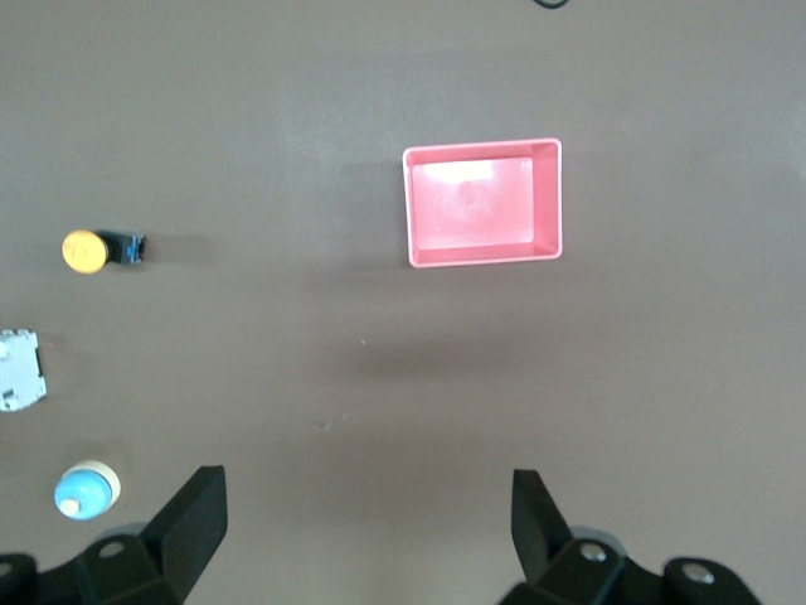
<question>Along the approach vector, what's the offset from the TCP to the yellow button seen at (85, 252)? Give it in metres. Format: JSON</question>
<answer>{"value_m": 0.298}</answer>
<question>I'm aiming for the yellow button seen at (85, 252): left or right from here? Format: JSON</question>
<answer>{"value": "left"}</answer>
